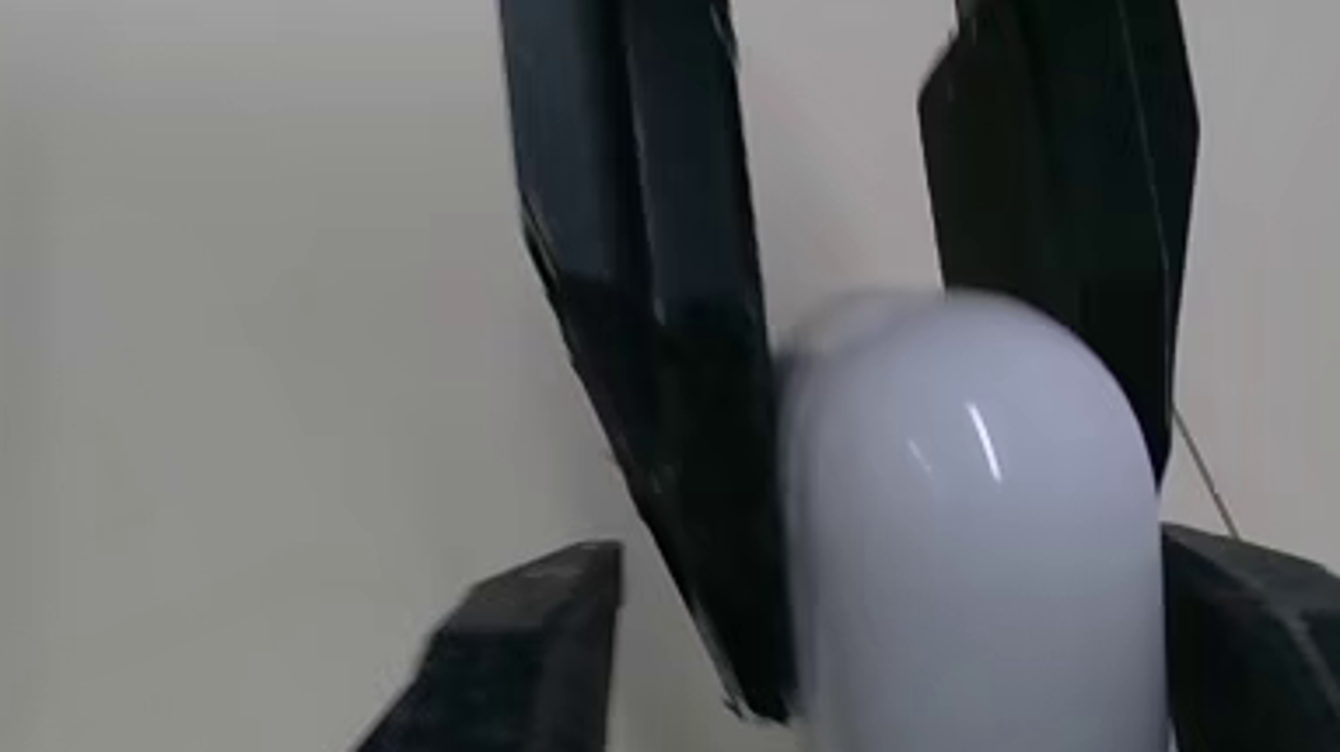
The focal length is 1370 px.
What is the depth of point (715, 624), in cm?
9.4
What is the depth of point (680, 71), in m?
0.10
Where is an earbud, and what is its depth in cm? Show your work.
Position in the image: (963, 456)
Endpoints: (798, 718), (1164, 694)
Size in pixels = √((1164 − 798)² + (718 − 694)²) = 367 px
Actual size ≈ 2.4 cm
Depth = focal length × actual size / size in pixels = 1370 × 2.4 / 367 = 9.0 cm
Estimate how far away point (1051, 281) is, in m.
0.11
